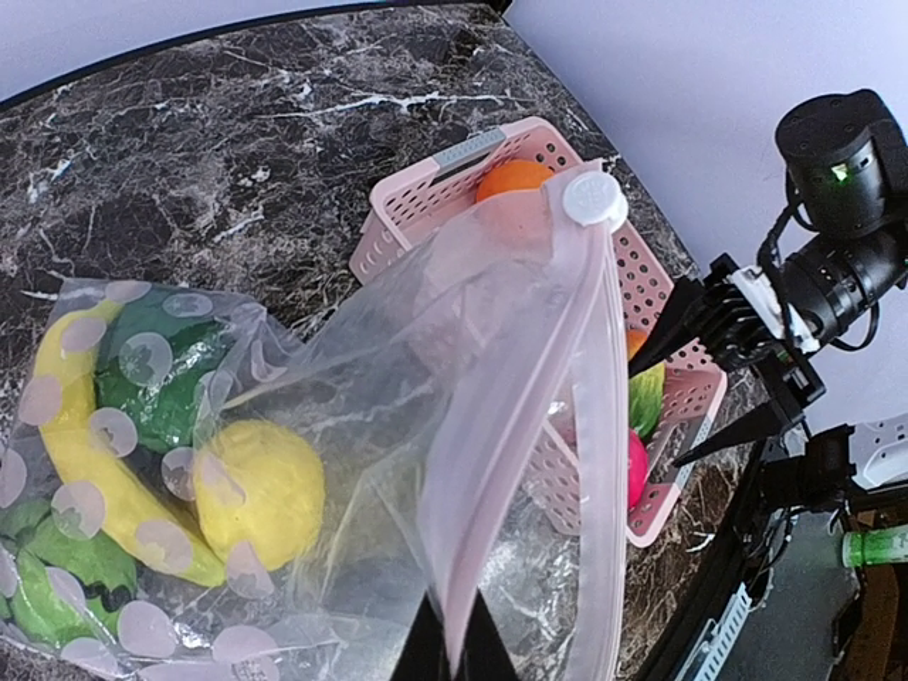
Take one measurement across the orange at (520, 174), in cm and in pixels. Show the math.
Physical size ≈ 6.3 cm
Edges: (476, 184), (550, 168)
Size in pixels = √((550 − 476)² + (184 − 168)²) = 76 px
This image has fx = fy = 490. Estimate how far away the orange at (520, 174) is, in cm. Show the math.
Distance = focal length × physical size ÷ size in pixels = 490 × 6.3 ÷ 76 = 40.6 cm
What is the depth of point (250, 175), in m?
0.334
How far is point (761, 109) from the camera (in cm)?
47.6
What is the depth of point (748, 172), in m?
0.530
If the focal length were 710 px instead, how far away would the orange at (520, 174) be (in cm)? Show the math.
Distance = focal length × physical size ÷ size in pixels = 710 × 6.3 ÷ 76 = 58.9 cm
